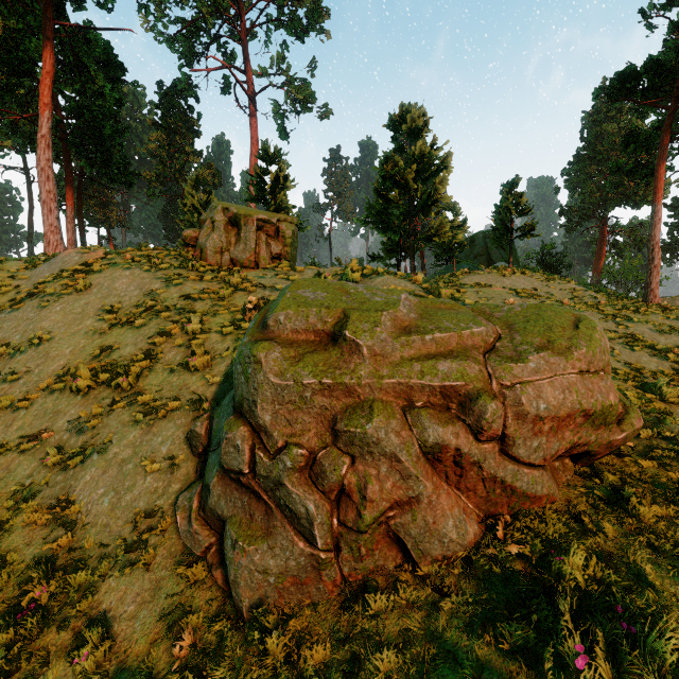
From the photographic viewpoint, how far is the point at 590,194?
173ft

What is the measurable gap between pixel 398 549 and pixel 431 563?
385mm

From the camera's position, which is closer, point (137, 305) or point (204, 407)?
point (204, 407)

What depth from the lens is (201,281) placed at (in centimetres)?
1111

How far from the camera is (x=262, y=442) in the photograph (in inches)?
153

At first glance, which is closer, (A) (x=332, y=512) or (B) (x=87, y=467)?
(A) (x=332, y=512)

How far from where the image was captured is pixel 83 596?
14.8 feet

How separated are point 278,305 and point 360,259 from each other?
239 ft

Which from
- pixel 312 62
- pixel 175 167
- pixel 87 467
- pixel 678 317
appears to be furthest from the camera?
pixel 175 167

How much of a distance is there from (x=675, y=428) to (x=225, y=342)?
8949 millimetres

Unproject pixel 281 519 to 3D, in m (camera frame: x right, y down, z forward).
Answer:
(-0.65, 2.03, 3.83)

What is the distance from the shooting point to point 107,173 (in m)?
34.1

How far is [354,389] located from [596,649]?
295 centimetres

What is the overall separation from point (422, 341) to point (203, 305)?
304 inches

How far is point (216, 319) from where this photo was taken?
9195mm

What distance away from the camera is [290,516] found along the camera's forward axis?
3.75m

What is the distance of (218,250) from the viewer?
13.4 meters

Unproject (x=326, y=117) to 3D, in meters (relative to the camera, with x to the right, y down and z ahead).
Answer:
(-1.62, -27.19, 41.53)

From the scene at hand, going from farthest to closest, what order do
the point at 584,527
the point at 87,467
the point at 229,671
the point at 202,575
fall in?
the point at 87,467 → the point at 202,575 → the point at 584,527 → the point at 229,671

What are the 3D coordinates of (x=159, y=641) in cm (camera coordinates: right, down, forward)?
(-218, 367, 412)

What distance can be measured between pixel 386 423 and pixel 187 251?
12035 millimetres

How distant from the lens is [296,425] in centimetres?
379

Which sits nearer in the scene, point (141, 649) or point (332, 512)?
point (332, 512)
